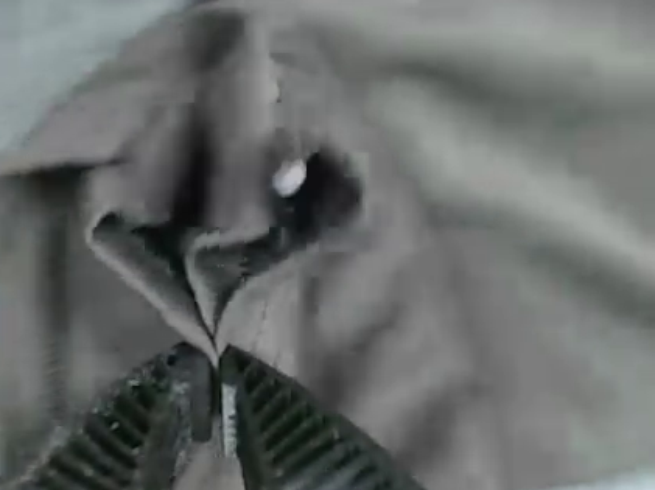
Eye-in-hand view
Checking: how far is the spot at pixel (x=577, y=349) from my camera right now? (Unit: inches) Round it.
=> That's 7 in.
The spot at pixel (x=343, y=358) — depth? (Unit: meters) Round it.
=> It's about 0.16 m away.
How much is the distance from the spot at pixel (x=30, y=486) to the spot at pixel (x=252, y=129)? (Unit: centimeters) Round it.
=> I'd say 7 cm.
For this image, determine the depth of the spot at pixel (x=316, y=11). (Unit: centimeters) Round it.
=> It's about 14 cm away.
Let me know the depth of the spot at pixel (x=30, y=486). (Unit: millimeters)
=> It's about 87 mm away.
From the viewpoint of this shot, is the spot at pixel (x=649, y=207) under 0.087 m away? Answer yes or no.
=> No.
